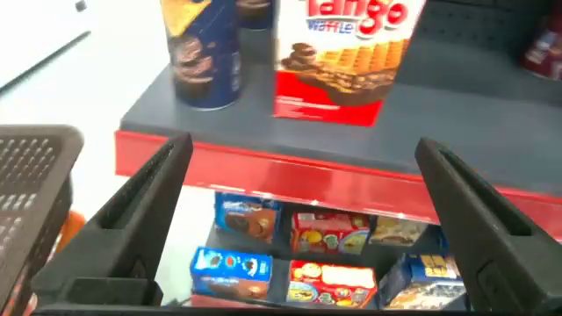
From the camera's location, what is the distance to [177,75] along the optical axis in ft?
0.826

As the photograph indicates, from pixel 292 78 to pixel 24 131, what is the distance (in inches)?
11.91

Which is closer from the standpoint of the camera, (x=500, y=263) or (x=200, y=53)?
(x=500, y=263)

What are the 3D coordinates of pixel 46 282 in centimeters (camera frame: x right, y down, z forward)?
(-5.3, 2.7, 6.4)

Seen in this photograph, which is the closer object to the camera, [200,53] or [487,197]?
[487,197]

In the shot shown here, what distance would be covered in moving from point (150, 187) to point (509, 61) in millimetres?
513

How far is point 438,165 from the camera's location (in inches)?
4.34

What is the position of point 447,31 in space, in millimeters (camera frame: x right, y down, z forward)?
(248, -195, 427)

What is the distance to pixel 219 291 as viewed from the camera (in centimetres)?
51.7

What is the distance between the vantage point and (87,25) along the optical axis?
2396mm

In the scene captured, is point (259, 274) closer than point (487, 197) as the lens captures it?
No

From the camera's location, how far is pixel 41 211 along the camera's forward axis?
0.246 meters

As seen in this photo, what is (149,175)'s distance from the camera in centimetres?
10.0

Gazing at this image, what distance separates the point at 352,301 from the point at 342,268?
6.6 cm

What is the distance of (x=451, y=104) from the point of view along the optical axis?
1.031 ft

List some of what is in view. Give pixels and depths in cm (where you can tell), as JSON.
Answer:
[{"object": "red wafer box", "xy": [338, 61], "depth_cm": 22.6}, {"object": "dark mesh basket", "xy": [32, 202]}]

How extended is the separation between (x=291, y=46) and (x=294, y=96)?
1.79 inches

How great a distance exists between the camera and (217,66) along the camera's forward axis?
24.4cm
